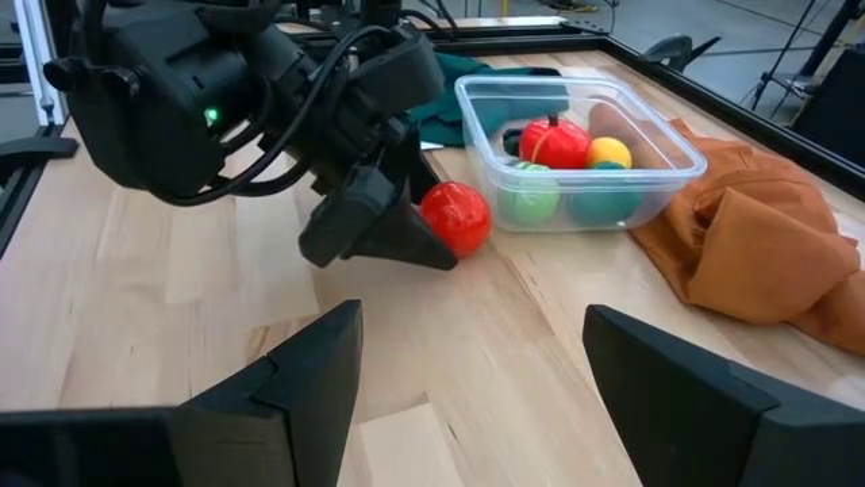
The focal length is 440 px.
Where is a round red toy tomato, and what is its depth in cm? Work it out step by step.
Position in the image: (454, 209)
Endpoints: (434, 188), (483, 241)
Size in the image = sqrt((483 - 434)^2 + (241 - 188)^2) = 72 px
Actual size: about 5.3 cm
Distance = focal length * actual size / size in the image = 440 * 5.3 / 72 = 32.4 cm
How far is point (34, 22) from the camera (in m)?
0.43
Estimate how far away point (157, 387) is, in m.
0.24
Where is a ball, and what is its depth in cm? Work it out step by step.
Position in the image: (608, 149)
Endpoints: (588, 152), (629, 152)
Size in the image = 629 - 588 = 41 px
Actual size: about 3.4 cm
Distance = focal length * actual size / size in the image = 440 * 3.4 / 41 = 36.5 cm
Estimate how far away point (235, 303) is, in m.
0.28
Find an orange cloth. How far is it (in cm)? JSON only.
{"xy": [744, 244], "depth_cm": 28.8}
